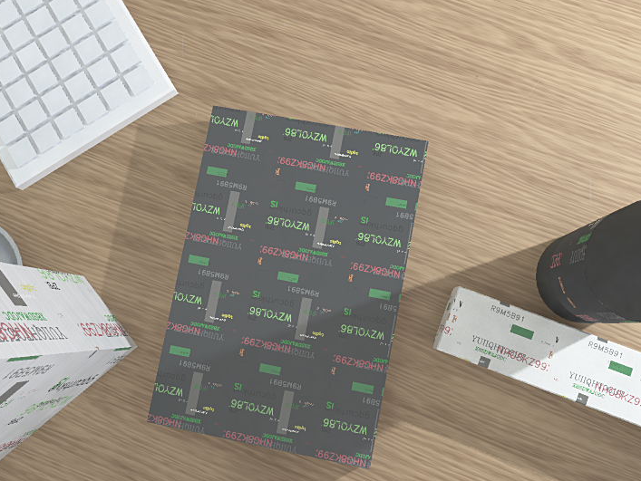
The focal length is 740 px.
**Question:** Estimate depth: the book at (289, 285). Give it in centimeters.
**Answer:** Roughly 47.8 centimetres from the viewpoint.

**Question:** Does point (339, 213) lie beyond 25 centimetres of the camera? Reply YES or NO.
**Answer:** YES

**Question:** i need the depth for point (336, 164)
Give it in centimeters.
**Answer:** Looks like 48.5 centimetres.

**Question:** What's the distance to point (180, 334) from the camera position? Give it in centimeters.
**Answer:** About 48.0 centimetres from the camera.

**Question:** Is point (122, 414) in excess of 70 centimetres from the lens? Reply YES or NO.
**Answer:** NO

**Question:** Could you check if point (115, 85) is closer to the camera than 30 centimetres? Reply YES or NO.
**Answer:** NO

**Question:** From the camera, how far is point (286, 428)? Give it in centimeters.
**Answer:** Somewhere near 46.8 centimetres.

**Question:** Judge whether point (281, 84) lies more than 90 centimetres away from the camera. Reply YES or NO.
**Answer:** NO

